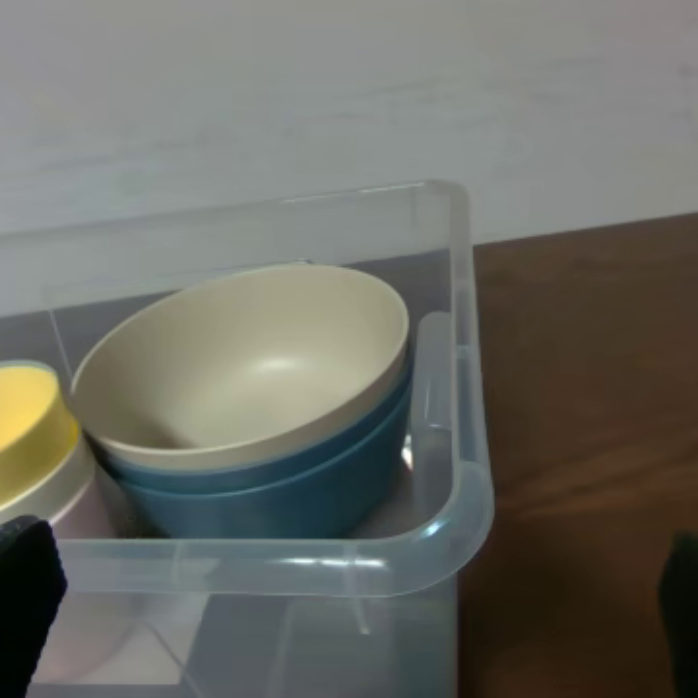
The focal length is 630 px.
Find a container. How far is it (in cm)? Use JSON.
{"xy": [18, 287], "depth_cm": 43.3}
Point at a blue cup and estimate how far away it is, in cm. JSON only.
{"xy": [311, 505], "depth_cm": 26.3}
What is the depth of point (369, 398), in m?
0.257
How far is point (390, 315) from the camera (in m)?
0.318
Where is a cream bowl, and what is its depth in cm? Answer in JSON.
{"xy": [254, 361], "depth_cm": 38.3}
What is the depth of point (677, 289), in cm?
46.9
